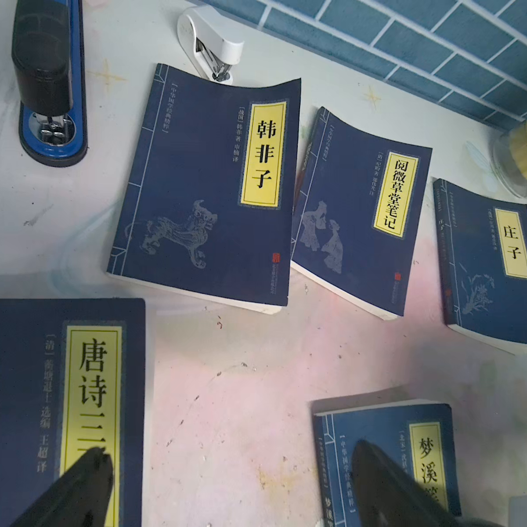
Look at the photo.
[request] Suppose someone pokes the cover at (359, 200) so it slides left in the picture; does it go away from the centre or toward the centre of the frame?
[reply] toward the centre
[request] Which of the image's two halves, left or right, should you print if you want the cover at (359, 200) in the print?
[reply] right
